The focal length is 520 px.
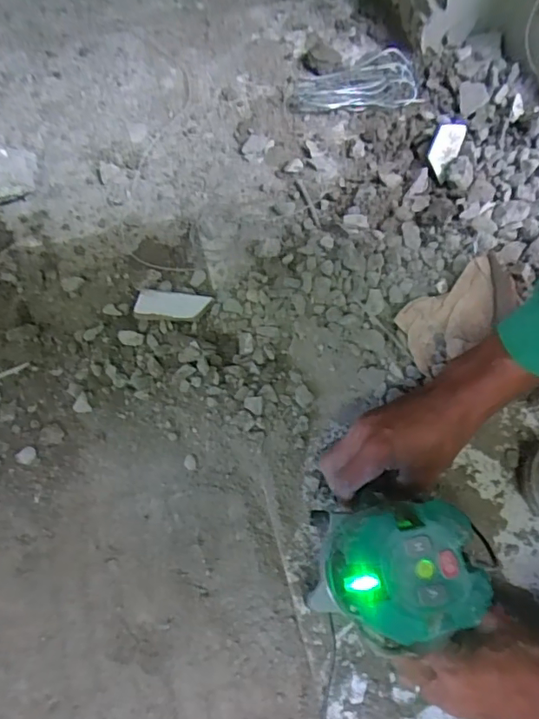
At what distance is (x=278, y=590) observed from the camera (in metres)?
0.464

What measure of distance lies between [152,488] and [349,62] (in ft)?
1.925

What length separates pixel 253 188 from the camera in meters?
0.634

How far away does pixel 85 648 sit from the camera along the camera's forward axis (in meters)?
0.452

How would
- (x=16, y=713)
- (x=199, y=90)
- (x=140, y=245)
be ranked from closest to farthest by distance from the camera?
(x=16, y=713) < (x=140, y=245) < (x=199, y=90)

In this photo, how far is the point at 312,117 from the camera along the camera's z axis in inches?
26.38

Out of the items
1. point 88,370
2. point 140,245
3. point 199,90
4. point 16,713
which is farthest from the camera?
point 199,90

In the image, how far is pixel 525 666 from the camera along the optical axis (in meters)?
0.356

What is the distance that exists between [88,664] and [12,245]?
453 mm

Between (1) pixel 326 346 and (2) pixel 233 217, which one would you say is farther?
(2) pixel 233 217

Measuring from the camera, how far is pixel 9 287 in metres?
0.597

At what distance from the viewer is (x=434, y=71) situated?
0.687 meters

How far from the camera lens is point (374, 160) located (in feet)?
2.095

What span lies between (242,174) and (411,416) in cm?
37.2

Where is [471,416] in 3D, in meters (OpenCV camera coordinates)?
(0.167, 0.048, 0.420)

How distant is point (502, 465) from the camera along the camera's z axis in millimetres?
500

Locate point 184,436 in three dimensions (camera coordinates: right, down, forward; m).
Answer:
(-0.085, 0.078, 0.516)

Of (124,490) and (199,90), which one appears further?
(199,90)

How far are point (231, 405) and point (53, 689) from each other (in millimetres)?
299

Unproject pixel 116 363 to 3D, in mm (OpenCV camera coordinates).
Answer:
(-159, 6, 549)

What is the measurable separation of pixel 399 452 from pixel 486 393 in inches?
3.31

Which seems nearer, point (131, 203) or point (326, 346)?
point (326, 346)

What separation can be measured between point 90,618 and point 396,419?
32.9cm
